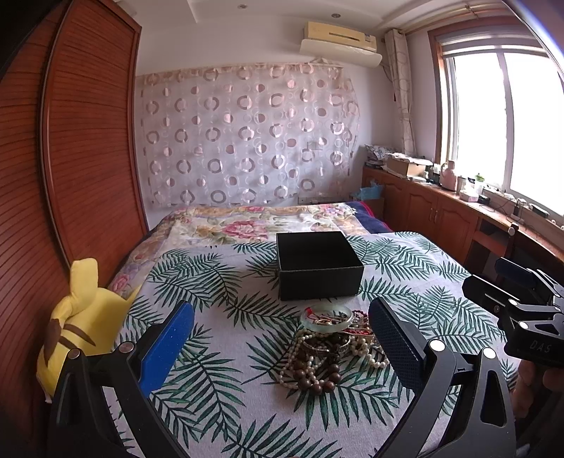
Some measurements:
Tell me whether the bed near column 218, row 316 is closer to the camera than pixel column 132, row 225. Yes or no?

Yes.

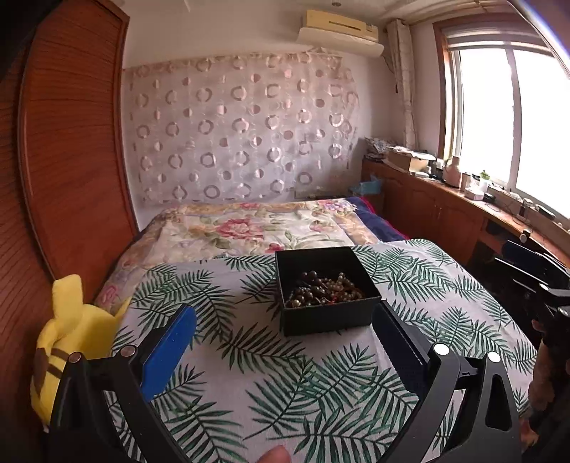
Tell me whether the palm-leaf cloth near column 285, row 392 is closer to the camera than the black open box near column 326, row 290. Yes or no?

Yes.

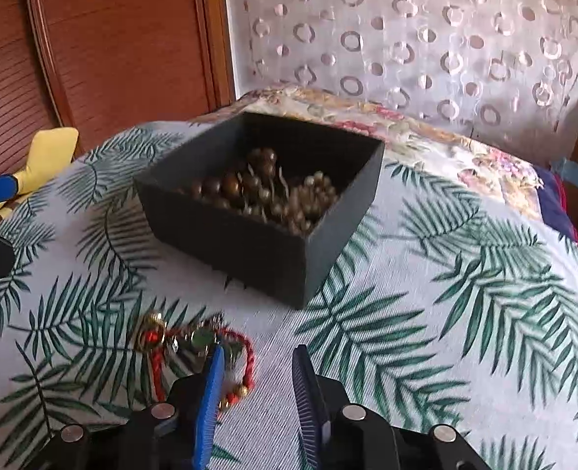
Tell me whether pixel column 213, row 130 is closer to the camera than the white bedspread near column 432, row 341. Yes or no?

No.

